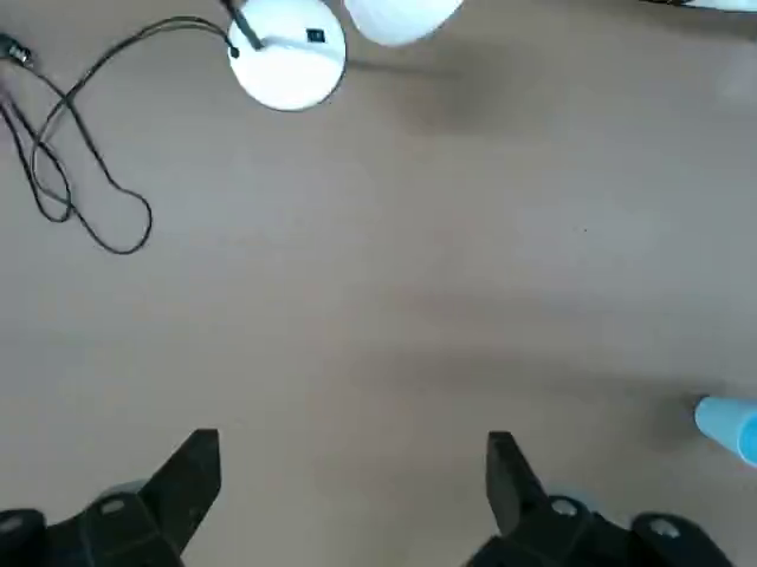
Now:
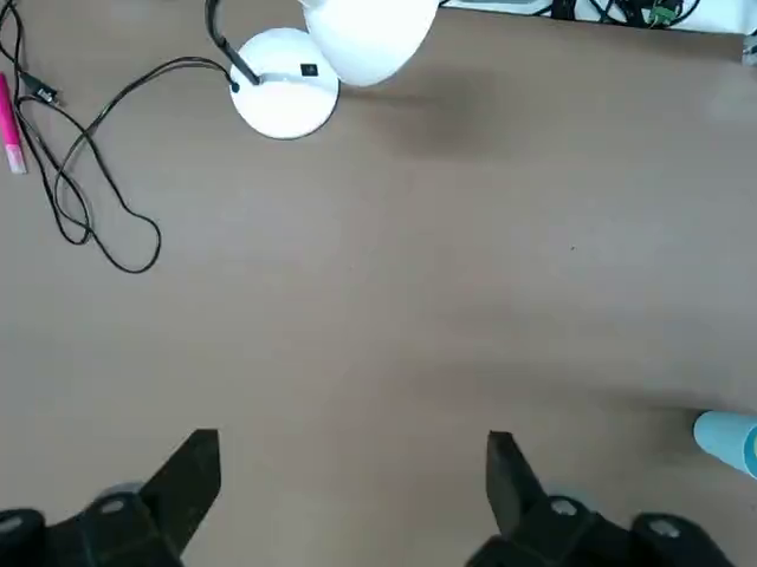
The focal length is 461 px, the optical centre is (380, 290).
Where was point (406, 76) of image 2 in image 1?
[417, 46]
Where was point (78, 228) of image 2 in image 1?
[58, 204]
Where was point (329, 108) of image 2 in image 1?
[335, 78]
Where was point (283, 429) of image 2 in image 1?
[284, 419]
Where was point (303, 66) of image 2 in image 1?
[309, 31]
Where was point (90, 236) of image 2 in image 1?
[72, 213]
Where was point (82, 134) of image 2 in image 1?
[61, 100]
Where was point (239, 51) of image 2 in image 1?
[242, 8]
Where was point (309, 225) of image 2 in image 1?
[313, 203]
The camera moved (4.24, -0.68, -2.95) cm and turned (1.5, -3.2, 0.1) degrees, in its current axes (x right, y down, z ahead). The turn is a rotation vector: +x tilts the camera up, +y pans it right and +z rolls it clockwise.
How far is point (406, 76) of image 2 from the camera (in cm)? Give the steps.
In image 1: (417, 46)
Lens distortion: small
With the camera's turn undone = (417, 46) rotated by (-1.5, 3.2, -0.1) degrees = (442, 60)
Parallax in x = 442 - 406 = 36 px
Pixels from centre = 442 - 380 = 62 px
Depth = (focal length × move right - pixels from centre × move ahead) / parallax = (461 × 4.24 - 62 × (-2.95)) / 36 = (1954.64 - (-182.9)) / 36 = 2137.54 / 36 = 59.4 cm
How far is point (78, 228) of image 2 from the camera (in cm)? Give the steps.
In image 1: (58, 204)
Lens distortion: small
With the camera's turn undone = (58, 204) rotated by (-1.5, 3.2, -0.1) degrees = (96, 220)
Parallax in x = 96 - 78 = 18 px
Pixels from centre = 96 - 380 = -284 px
Depth = (focal length × move right - pixels from centre × move ahead) / parallax = (461 × 4.24 - (-284) × (-2.95)) / 18 = (1954.64 - 837.8) / 18 = 1116.84 / 18 = 62.0 cm
